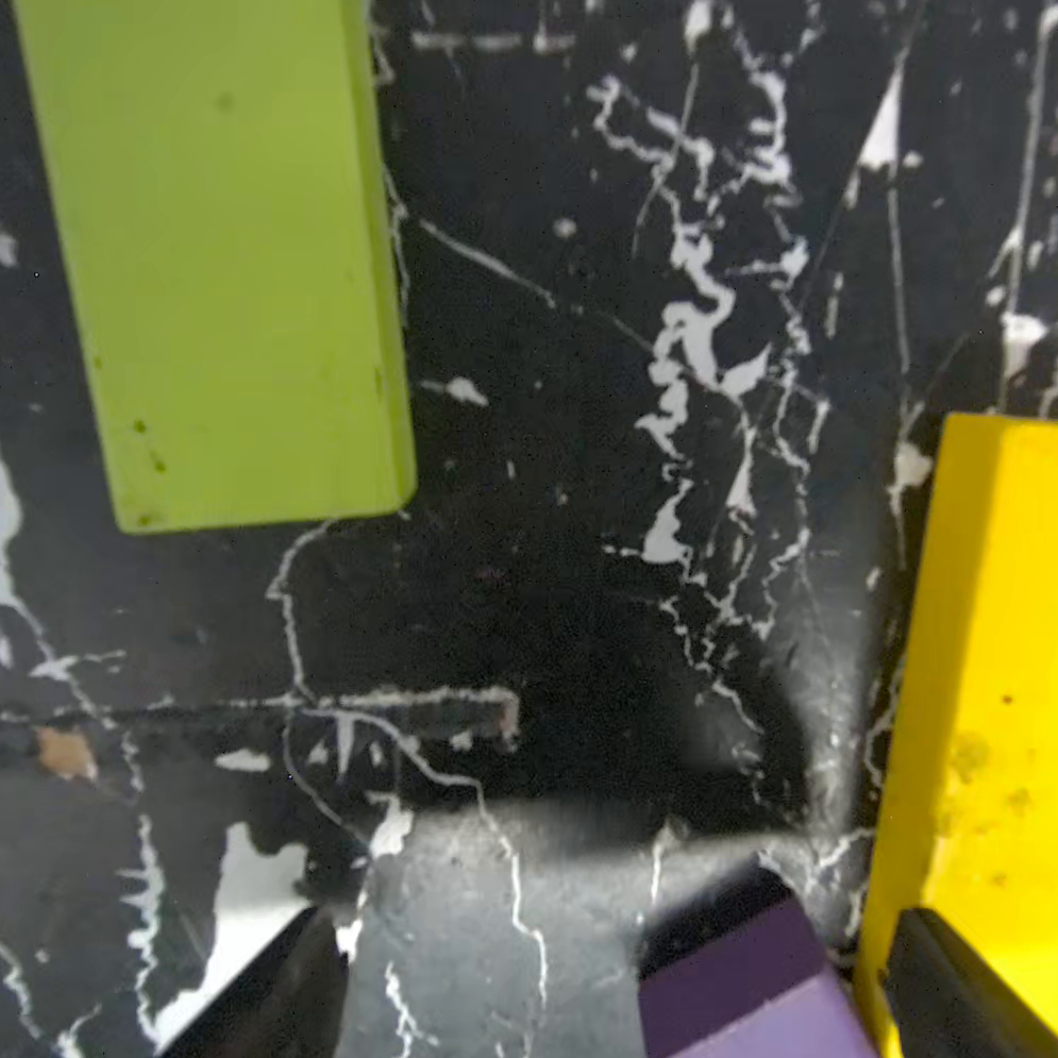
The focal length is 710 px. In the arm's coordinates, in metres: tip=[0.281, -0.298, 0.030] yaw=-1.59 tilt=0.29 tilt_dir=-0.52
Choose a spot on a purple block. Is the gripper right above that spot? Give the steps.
Purple block: at (763, 1057)
Going straight down, the gripper lands at: (612, 875)
Offset right in the picture ≈ 0.019 m
Offset up in the picture ≈ -0.020 m
Picture right, in the arm's axes = (cos(yaw), sin(yaw)) = (cos(-1.59), sin(-1.59)) = (-0.019, -1.000)
Picture up, in the arm's axes = (-sin(yaw), cos(yaw)) = (1.000, -0.019)
Move = offset right × picture right + offset up × picture up = 0.019 × (-0.019, -1.000) + (-0.020) × (1.000, -0.019) = (-0.020, -0.019) m
Goal = tip + move = (0.281, -0.298) + (-0.020, -0.019) = (0.261, -0.317) m
Distance to move = √((-0.020)² + (-0.019)²) = 0.028 m
Lined up (within 0.02 m)? 0.028 ≥ 0.02, so no
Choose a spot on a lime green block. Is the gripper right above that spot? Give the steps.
Lime green block: at (196, 47)
Going straight down, the gripper lands at: (612, 875)
Offset right in the picture ≈ -0.042 m
Offset up in the picture ≈ 0.099 m
Picture right, in the arm's axes = (cos(yaw), sin(yaw)) = (cos(-1.59), sin(-1.59)) = (-0.019, -1.000)
Picture up, in the arm's axes = (-sin(yaw), cos(yaw)) = (1.000, -0.019)
Move = offset right × picture right + offset up × picture up = -0.042 × (-0.019, -1.000) + 0.099 × (1.000, -0.019) = (0.100, 0.040) m
Goal = tip + move = (0.281, -0.298) + (0.100, 0.040) = (0.381, -0.258) m
Distance to move = √(0.100² + 0.040²) = 0.108 m
Lined up (within 0.02 m)? 0.108 ≥ 0.02, so no
